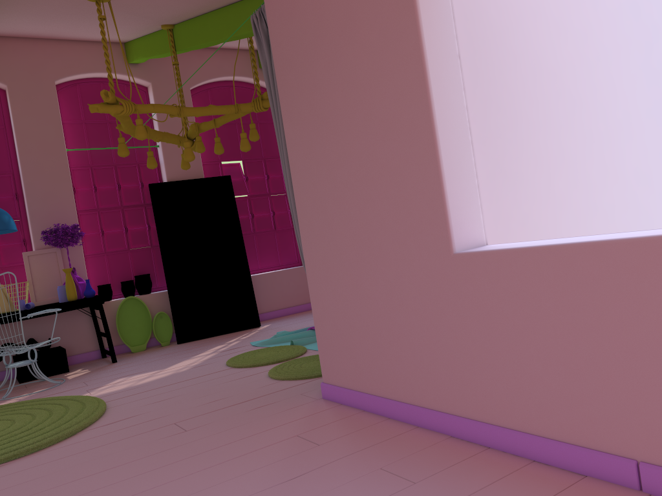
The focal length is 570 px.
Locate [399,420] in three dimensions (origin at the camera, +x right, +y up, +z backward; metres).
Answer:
(0.39, -0.94, -3.25)

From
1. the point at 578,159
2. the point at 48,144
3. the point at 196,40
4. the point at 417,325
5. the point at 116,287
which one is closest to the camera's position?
the point at 417,325

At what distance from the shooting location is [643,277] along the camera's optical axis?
1.98 metres

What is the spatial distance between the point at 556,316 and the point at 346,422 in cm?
154

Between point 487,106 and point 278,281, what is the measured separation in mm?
6153

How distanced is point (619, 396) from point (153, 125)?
7386 mm

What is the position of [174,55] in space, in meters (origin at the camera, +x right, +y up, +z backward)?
(-1.70, 2.16, -6.23)

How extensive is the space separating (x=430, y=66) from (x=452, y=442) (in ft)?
6.00

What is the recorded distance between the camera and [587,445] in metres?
2.27

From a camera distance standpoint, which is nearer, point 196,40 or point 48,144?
point 196,40

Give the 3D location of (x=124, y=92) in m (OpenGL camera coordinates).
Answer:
(-2.87, 2.26, -7.97)

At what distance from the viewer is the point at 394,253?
3.09m

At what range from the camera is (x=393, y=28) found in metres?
2.85

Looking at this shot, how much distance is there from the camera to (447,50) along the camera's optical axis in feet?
9.14

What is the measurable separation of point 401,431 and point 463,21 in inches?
85.9

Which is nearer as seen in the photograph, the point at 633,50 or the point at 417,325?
the point at 417,325

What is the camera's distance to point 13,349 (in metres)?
6.27

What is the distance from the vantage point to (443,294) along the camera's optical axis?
2.83 metres

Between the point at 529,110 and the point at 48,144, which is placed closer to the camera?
the point at 529,110

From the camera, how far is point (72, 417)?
169 inches

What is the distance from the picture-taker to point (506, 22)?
315 cm

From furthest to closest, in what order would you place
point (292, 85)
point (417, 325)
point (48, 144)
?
point (48, 144) > point (292, 85) > point (417, 325)

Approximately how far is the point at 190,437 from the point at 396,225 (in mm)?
1838
